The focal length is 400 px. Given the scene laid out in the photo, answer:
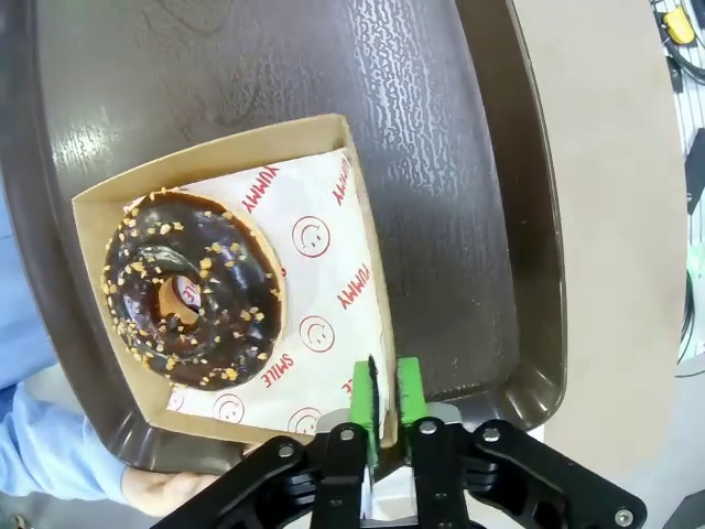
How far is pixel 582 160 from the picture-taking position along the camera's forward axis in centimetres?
37.3

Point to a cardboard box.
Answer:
(220,163)

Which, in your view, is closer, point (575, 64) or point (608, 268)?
point (575, 64)

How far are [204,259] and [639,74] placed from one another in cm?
48.8

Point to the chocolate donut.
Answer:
[192, 291]

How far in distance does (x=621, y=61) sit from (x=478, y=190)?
0.246 m

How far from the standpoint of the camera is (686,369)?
59.4 centimetres

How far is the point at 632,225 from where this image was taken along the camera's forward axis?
390 mm

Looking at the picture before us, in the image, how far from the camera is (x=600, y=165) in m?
0.373

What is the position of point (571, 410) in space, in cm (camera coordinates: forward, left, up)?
(46.2, -29.7, -19.0)

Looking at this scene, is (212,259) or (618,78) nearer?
(212,259)

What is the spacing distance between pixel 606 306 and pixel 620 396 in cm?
15.4

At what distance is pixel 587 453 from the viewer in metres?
0.486

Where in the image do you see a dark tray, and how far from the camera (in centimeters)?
(442, 166), 37.2 centimeters

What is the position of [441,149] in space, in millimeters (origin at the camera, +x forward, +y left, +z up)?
(365, -86, 116)

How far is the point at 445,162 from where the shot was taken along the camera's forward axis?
1.213 ft

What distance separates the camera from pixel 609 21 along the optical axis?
32.3 centimetres

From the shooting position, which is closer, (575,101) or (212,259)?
(212,259)

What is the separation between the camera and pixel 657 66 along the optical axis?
1.087ft

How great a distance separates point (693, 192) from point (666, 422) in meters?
0.387
